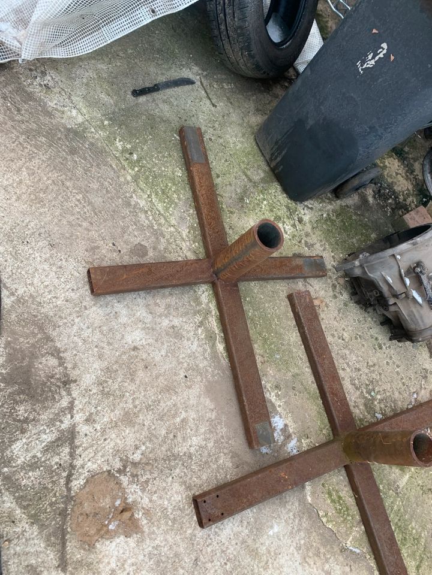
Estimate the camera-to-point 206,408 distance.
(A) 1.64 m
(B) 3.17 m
(A)
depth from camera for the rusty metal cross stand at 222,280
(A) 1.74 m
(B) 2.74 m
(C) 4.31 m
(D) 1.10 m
(A)
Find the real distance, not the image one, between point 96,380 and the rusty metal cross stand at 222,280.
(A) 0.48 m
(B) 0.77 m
(A)
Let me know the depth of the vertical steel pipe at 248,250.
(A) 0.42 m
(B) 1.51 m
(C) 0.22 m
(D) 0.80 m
(B)
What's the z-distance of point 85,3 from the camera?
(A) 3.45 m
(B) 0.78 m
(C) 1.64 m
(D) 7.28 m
(C)
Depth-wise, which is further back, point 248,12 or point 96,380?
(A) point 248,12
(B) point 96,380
(A)
